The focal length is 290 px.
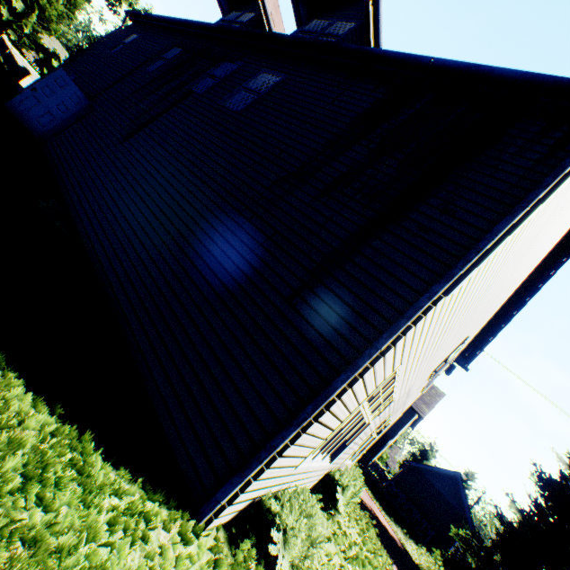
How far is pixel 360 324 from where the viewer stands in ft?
11.1

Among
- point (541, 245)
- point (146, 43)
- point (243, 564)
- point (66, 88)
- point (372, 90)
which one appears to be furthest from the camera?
point (146, 43)

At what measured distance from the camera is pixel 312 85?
21.3ft

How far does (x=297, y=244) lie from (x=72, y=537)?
3627 mm

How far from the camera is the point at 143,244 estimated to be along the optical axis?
533 centimetres

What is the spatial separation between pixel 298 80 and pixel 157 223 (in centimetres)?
473

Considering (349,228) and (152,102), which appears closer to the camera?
(349,228)

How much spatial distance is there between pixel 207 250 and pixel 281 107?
12.9ft

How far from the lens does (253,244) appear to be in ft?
14.9

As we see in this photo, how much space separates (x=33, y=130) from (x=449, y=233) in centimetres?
1328

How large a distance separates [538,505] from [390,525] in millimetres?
9212

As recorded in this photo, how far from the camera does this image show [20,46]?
3007 cm

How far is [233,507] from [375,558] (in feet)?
19.9

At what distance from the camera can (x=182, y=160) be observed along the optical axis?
6460 millimetres

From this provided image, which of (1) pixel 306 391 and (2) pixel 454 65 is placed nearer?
(1) pixel 306 391

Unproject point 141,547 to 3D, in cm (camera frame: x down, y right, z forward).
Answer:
(193, -105, 210)

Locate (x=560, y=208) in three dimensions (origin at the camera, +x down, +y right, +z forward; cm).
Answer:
(-128, 457, 478)

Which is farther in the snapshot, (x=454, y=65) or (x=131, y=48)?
(x=131, y=48)

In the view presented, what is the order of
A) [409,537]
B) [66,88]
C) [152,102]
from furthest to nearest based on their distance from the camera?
1. [409,537]
2. [66,88]
3. [152,102]

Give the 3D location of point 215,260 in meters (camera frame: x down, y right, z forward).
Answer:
(-0.40, -1.12, 4.60)

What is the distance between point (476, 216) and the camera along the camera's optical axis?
12.0 ft

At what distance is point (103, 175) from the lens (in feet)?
23.6

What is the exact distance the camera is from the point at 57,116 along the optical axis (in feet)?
33.1
